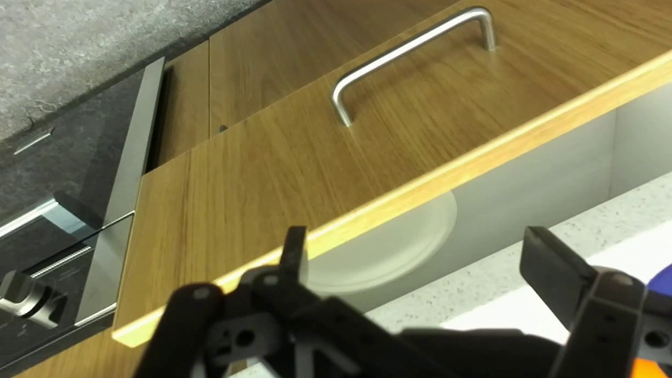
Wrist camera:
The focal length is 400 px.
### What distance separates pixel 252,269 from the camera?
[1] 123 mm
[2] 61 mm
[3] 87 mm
1

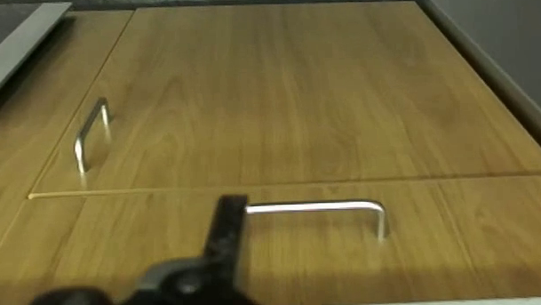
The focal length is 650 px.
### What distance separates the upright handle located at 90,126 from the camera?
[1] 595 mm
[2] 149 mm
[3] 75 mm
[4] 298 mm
1

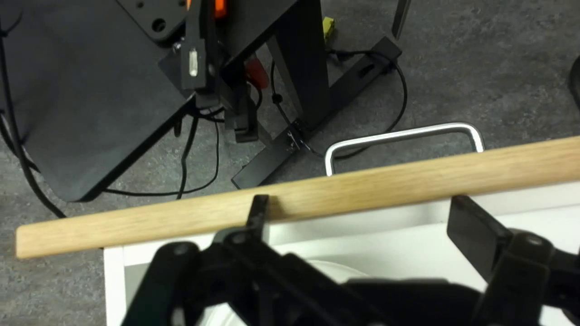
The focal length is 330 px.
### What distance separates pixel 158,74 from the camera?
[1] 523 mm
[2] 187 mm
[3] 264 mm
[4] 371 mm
3

